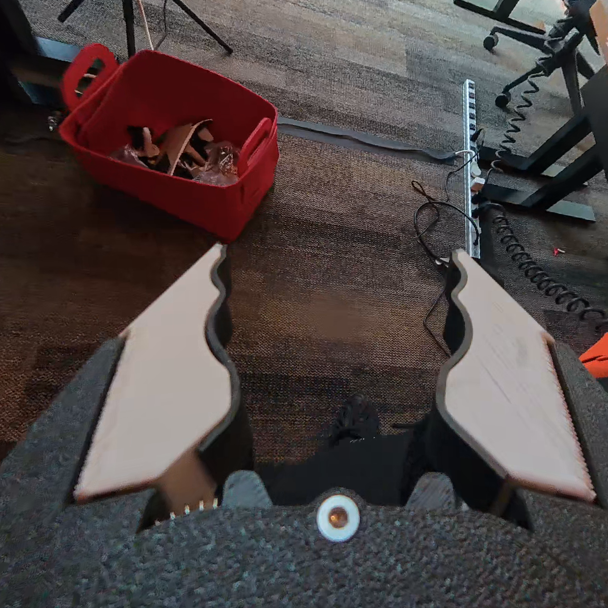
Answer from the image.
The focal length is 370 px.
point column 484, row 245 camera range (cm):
128.1
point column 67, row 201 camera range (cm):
107.6
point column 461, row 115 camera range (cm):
148.8
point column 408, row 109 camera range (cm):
144.1
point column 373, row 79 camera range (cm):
145.8
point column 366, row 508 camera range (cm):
5.6
